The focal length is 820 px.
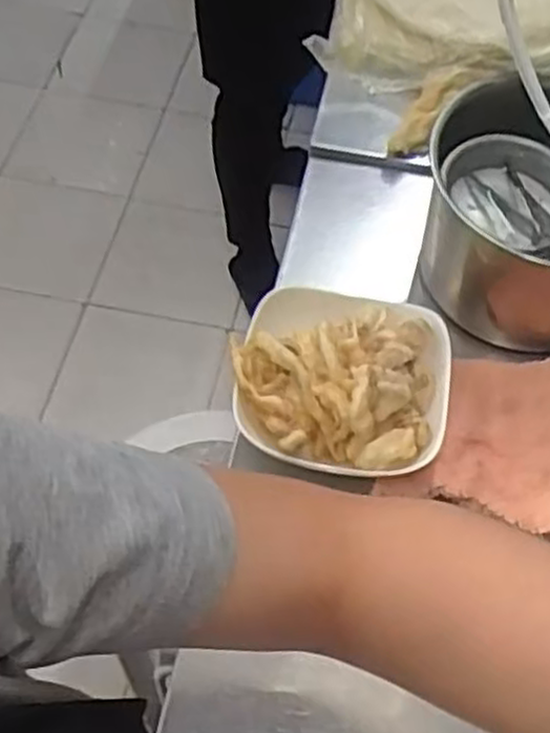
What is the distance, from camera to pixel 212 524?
267 mm

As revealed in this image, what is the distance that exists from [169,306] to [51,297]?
0.250 meters

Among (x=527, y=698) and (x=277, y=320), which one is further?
(x=277, y=320)

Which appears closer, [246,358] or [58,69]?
[246,358]

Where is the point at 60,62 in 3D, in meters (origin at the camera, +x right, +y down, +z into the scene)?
(-0.511, -0.725, 2.054)

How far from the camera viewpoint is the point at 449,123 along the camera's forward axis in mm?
648

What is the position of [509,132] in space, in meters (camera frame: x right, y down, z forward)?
(0.187, -0.185, 0.654)

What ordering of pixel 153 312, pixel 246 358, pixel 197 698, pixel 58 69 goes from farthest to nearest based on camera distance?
1. pixel 58 69
2. pixel 153 312
3. pixel 246 358
4. pixel 197 698

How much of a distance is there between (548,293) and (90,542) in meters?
0.488

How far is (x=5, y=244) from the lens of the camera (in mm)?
1820

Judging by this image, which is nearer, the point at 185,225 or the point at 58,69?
the point at 185,225

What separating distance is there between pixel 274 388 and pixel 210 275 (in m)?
1.134

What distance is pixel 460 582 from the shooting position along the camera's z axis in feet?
0.925

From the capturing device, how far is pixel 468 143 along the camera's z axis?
0.654 metres

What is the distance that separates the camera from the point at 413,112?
772 mm

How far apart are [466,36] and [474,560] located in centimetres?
64.7

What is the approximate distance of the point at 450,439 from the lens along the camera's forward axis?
0.583 meters

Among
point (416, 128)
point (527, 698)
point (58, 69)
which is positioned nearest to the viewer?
point (527, 698)

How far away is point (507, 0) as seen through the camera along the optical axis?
0.602 meters

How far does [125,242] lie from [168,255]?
11.7 centimetres

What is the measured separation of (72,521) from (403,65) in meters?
0.679

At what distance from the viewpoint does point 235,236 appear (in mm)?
1662

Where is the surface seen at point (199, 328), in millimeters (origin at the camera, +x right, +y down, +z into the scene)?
(-149, -75, 1664)
